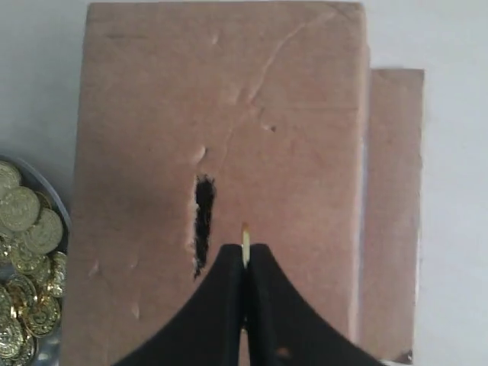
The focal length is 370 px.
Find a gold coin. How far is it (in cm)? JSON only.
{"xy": [19, 203], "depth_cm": 29.6}
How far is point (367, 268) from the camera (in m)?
0.259
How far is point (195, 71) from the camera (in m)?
0.178
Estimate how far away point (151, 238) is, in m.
0.176
